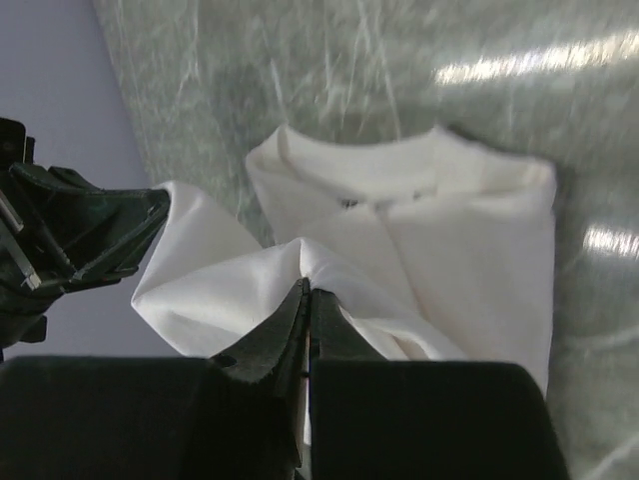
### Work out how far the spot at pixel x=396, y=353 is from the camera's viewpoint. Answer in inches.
6.4 in.

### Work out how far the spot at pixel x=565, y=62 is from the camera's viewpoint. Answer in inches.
5.8 in.

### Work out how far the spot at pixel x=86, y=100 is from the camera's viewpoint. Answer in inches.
25.5 in.

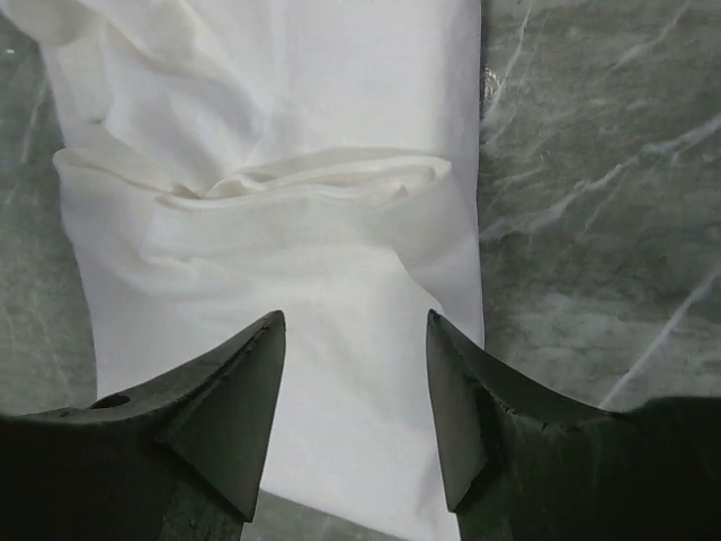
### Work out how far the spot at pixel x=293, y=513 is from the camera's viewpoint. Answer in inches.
11.7 in.

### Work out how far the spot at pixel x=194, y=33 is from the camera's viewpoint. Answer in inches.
8.0 in.

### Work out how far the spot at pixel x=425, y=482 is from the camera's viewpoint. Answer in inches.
8.4 in.

